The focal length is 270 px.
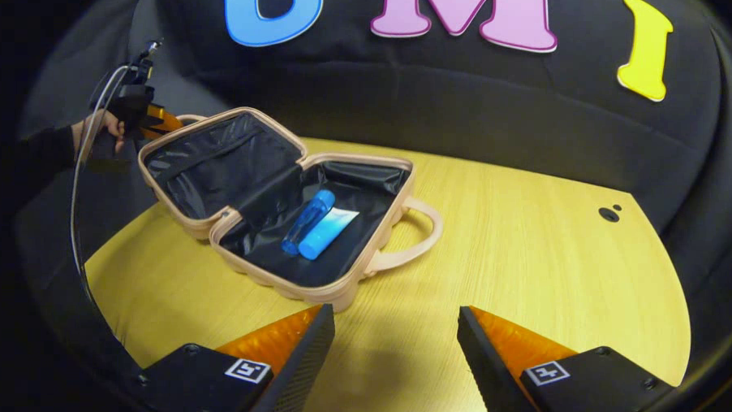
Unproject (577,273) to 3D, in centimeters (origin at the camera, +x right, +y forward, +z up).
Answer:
(33.2, 29.8, -12.8)

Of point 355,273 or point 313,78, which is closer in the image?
point 355,273

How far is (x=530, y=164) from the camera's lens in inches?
21.27

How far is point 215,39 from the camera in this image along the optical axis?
47.8 centimetres

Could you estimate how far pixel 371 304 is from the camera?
0.31 m

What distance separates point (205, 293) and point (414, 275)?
12.73 inches

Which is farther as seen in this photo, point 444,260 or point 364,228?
point 364,228

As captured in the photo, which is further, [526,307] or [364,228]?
[364,228]

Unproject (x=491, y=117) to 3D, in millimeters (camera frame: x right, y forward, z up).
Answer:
(270, 487, 220)

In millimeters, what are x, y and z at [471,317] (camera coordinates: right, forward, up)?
(57, 122, -70)

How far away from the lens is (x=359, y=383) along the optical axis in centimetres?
22.3

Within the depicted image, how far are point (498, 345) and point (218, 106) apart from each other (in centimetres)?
89.0

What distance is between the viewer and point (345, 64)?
0.50 meters

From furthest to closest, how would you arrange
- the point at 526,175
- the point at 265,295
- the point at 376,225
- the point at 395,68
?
the point at 526,175 → the point at 395,68 → the point at 376,225 → the point at 265,295

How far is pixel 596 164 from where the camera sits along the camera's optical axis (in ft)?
1.46

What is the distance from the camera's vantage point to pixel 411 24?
0.38m

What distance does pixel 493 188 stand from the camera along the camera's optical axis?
0.51 meters

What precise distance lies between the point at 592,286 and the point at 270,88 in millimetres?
859

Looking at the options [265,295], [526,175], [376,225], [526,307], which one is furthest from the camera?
[526,175]

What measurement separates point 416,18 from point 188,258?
662 millimetres

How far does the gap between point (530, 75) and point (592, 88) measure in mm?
148

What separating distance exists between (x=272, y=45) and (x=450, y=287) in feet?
2.25

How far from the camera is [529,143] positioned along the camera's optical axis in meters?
0.50
